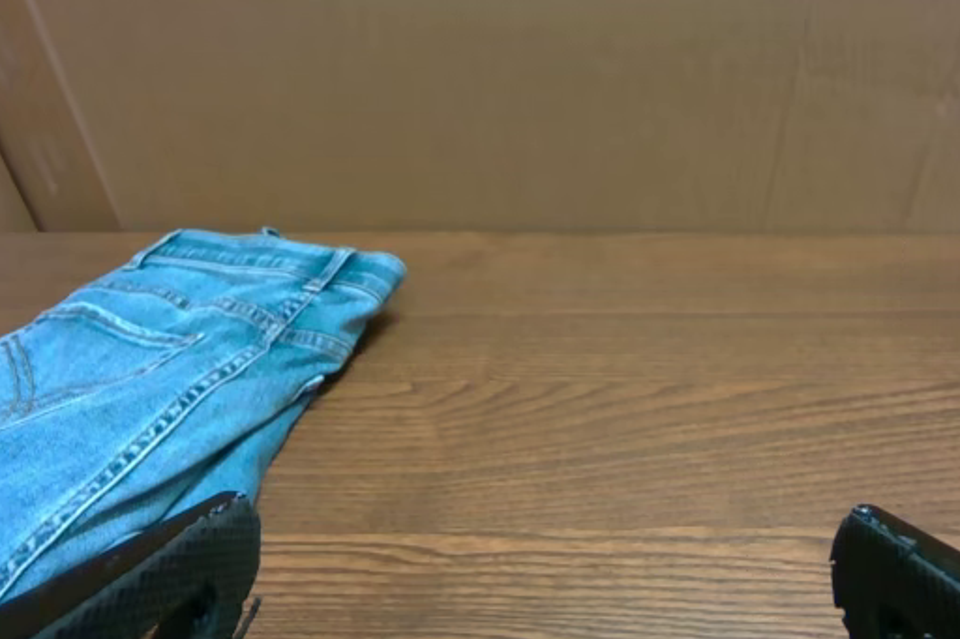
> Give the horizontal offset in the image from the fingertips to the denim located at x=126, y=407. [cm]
left 21
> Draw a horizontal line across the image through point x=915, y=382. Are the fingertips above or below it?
below
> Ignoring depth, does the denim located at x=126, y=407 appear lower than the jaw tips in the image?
no
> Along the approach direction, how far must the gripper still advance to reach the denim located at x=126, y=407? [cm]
18
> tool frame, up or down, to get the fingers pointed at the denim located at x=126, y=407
down
